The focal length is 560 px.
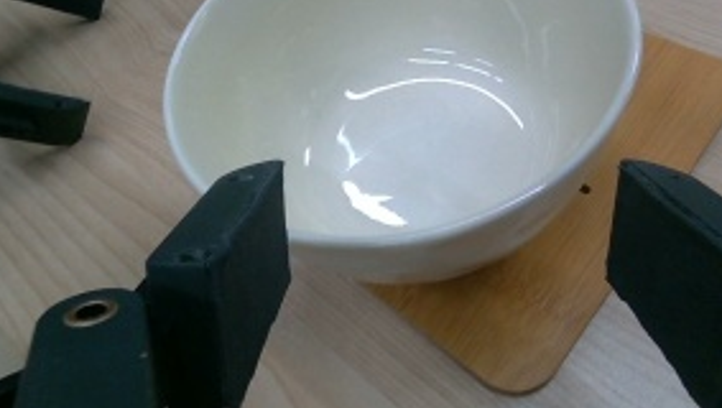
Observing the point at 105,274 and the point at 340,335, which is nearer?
the point at 340,335

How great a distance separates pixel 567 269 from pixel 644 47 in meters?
0.095

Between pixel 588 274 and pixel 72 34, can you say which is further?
pixel 72 34

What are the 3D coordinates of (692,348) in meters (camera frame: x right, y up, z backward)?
(0.048, -0.021, -0.077)

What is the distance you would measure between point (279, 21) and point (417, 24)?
0.046 meters

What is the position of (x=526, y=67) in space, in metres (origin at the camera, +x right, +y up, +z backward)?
(0.053, 0.044, -0.171)

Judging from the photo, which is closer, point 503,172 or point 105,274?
point 503,172

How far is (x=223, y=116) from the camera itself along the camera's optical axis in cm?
16.3

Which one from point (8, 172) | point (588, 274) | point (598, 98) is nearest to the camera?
point (598, 98)

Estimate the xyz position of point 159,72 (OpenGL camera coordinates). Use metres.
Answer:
(-0.093, 0.062, -0.262)

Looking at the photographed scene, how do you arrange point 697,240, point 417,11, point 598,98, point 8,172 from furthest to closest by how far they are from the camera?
point 8,172
point 417,11
point 598,98
point 697,240

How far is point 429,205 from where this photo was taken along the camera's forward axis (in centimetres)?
17.4

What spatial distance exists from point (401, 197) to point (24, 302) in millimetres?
145

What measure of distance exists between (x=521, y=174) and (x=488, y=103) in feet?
0.093

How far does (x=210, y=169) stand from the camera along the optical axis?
14.2 centimetres

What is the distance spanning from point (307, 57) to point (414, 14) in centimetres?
3.9

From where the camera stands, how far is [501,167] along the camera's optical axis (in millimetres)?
173

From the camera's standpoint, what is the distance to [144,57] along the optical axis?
27.1 centimetres

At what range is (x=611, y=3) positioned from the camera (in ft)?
0.434

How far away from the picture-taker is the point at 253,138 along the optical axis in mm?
172

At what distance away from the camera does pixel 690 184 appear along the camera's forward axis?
0.279ft

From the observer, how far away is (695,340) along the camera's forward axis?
7.6 centimetres

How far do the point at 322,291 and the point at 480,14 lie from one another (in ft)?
0.341
